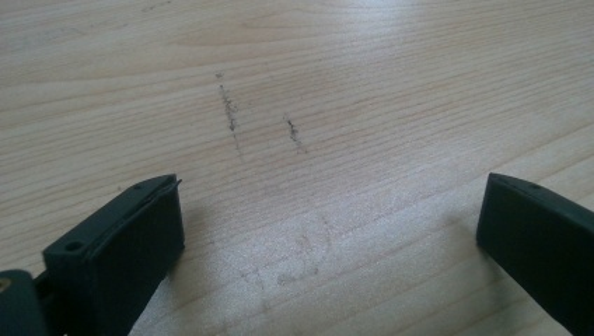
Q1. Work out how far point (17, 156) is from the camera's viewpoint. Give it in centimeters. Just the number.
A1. 11.2

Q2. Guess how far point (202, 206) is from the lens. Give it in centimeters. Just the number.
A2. 10.2

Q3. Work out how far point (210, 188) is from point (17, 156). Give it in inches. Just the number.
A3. 2.9

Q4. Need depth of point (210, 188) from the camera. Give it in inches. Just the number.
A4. 4.2

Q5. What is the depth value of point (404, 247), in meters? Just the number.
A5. 0.096

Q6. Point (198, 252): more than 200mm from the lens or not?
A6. No

